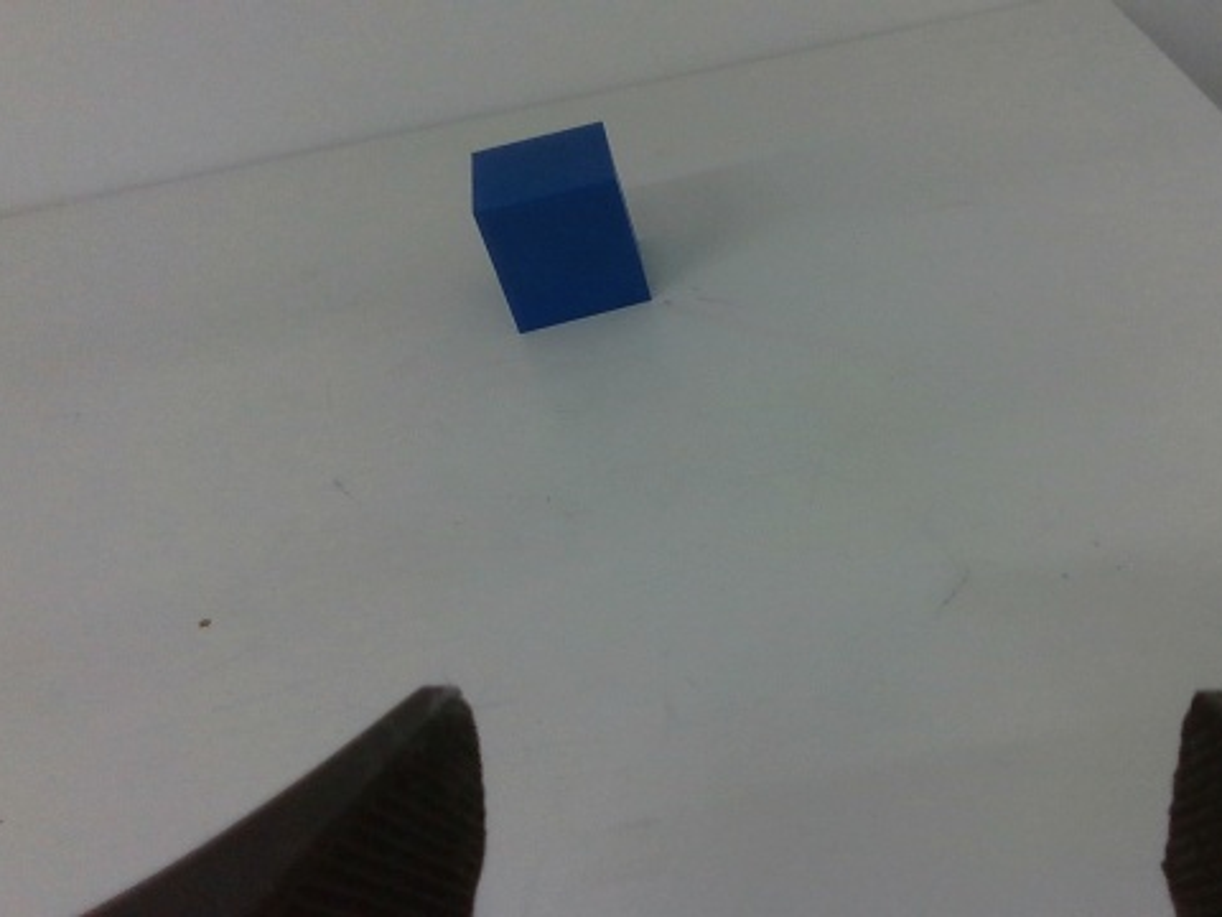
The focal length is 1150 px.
how wide the blue cube is? Use millimeters. Digits only.
=> 51
What is the longest dimension of the blue cube? Use millimeters. Digits only.
=> 72
